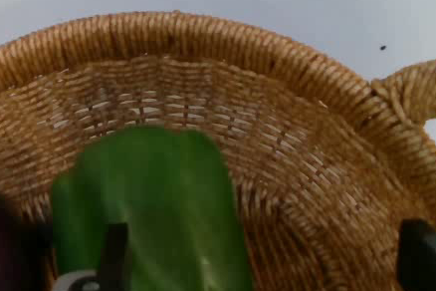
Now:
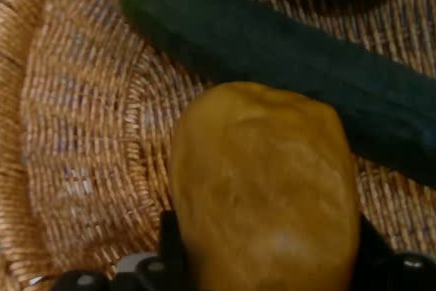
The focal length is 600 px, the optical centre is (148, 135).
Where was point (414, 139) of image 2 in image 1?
out of view
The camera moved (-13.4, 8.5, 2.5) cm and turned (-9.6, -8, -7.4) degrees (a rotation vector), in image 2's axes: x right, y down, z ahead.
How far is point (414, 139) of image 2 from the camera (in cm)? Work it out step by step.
Match in image 1: out of view, so can't triangulate
Estimated depth ≈ 21.5 cm
